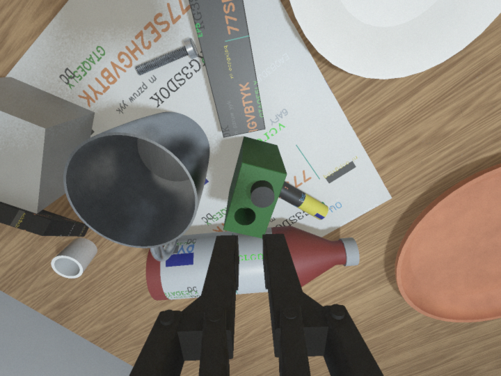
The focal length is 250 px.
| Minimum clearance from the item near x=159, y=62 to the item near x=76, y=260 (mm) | 214 |
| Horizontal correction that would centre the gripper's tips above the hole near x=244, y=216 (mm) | 32 |
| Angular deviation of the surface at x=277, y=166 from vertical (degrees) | 0 |
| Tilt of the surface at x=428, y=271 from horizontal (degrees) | 0 |
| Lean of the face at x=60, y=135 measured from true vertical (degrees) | 0 |
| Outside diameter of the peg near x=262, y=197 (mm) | 18 |
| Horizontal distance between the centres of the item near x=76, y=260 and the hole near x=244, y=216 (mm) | 228 |
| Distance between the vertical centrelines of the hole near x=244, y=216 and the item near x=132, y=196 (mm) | 82 |
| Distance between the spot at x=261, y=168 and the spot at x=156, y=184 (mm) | 126 |
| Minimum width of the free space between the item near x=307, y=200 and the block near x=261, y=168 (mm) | 8 |
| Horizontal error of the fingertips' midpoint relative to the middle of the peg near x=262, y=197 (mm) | 12 |
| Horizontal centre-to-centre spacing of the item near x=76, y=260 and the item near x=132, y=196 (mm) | 186 |
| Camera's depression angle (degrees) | 63 |
